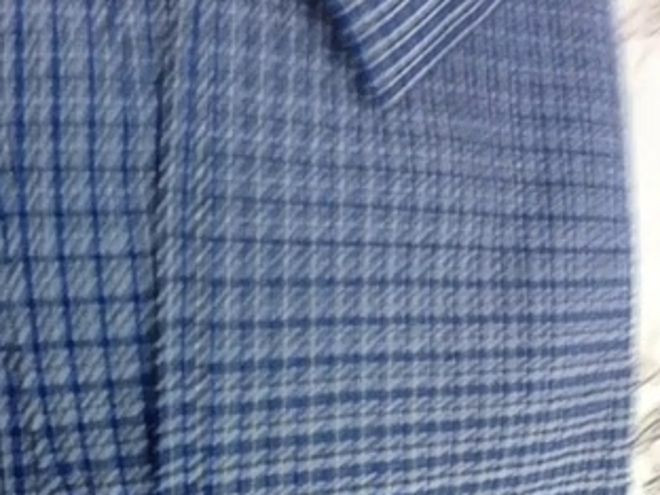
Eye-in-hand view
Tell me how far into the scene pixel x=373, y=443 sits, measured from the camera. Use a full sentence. Relative to the camera, pixel x=373, y=443 sits at a depth of 6.5 in.
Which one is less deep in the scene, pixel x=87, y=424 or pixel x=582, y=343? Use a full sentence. Checking pixel x=87, y=424 against pixel x=582, y=343, the one with less depth is pixel x=87, y=424.
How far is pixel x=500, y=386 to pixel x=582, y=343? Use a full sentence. The straight-line distance between pixel x=500, y=386 and pixel x=582, y=343 is 1.3 in.
